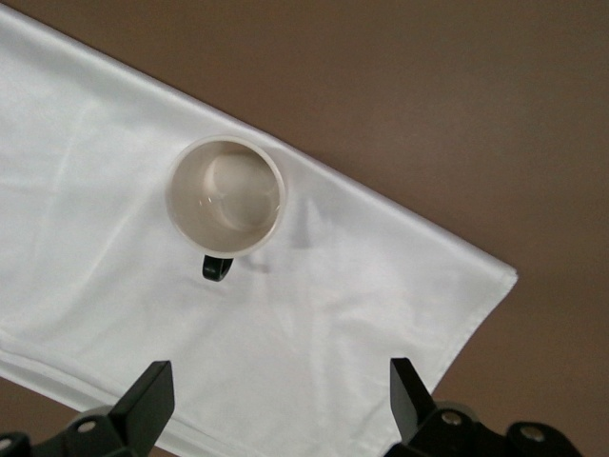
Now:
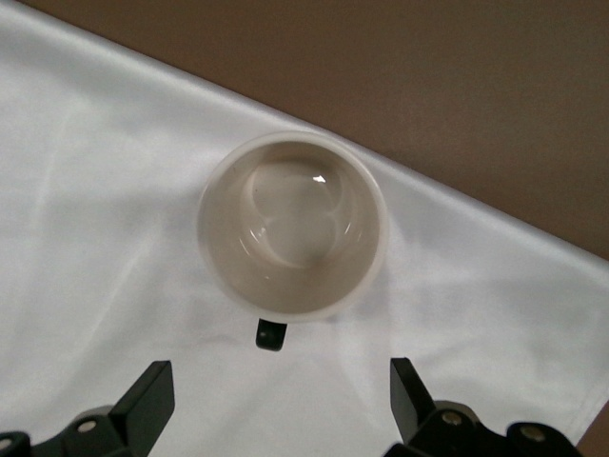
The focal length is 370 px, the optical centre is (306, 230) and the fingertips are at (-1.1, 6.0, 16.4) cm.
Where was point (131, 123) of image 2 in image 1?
[129, 119]
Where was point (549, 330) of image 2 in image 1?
[423, 289]
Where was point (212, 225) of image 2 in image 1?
[179, 194]
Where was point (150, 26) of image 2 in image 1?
[147, 51]
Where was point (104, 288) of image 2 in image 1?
[102, 238]
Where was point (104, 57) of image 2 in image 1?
[113, 72]
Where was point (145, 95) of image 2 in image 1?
[140, 100]
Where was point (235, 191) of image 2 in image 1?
[200, 172]
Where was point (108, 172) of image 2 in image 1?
[111, 153]
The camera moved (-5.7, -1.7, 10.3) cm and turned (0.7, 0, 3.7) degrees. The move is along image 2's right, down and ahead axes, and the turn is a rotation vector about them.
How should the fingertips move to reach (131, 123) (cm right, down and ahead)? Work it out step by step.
Same point in image 1: (129, 119)
Lens distortion: small, but the shift is too small to rely on once the turn is undone
Depth by eye ≈ 25.6 cm
Right of the camera = (x - centre x) × depth / focal length = (131 - 306) × 25.6 / 370 = -12.1 cm
Down from the camera = (y - centre y) × depth / focal length = (123 - 230) × 25.6 / 370 = -7.4 cm
From the fingertips = (right, down, depth) - fingertips = (-12.1, -7.4, 25.6) - (-1.1, 6.0, 16.4) = (-11.0, -13.4, 9.2) cm
If I closed now, would that point be between the fingertips? no
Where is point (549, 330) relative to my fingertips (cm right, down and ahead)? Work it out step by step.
Same point in image 1: (423, 289)
Lens distortion: small
Without the rotation = (423, 289) rotated by (-0.7, 0, -3.7) degrees = (427, 286)
Disparity in x = 427 - 549 = -122 px
Pixels from centre = 427 - 306 = 121 px
Depth = (focal length × move right - pixels from centre × move ahead) / disparity = (370 × (-5.7) - 121 × 10.3) / (-122) = (-2109 - 1246.3) / (-122) = -3355.3 / (-122) = 27.5 cm
Right of the camera ≈ 18.3 cm
Down from the camera ≈ 7.6 cm
From the fingertips = (right, down, depth) - fingertips = (18.3, 7.6, 27.5) - (-1.1, 6.0, 16.4) = (19.4, 1.6, 11.1) cm
If I closed now, would that point be between the fingertips? no
